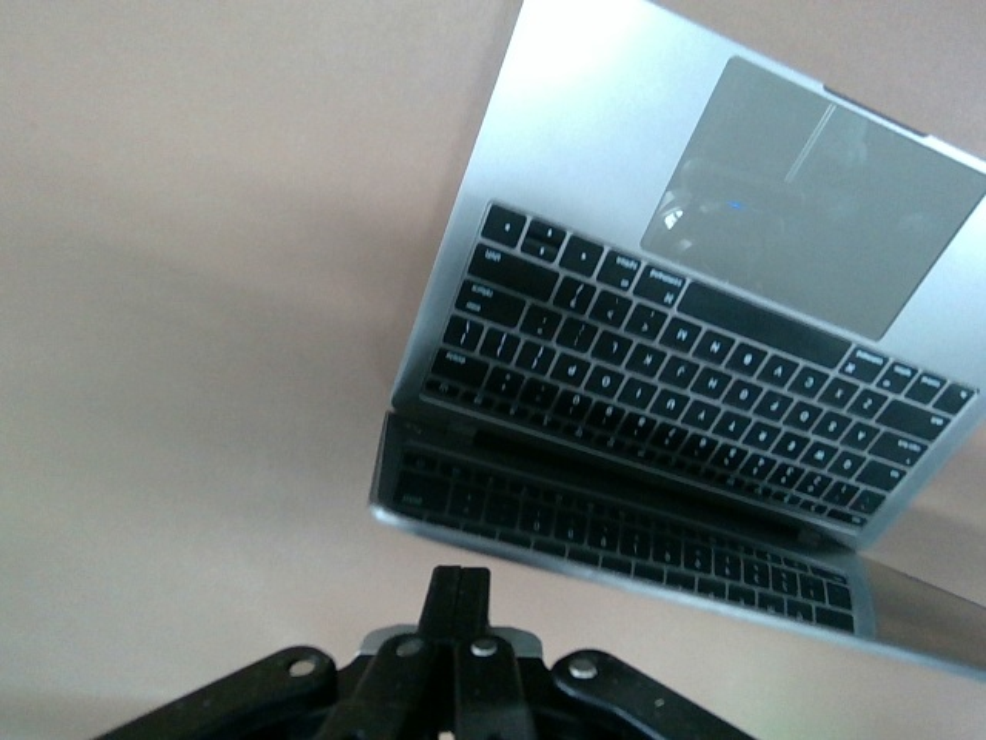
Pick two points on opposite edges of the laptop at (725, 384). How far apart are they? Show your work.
Real size ≈ 23.6 cm
Edges: (672, 598), (803, 76)
Apparent size = √((803 - 672)² + (598 - 76)²) = 538 px
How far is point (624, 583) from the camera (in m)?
0.28
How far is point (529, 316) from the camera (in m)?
0.29
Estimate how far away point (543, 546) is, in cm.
27.3
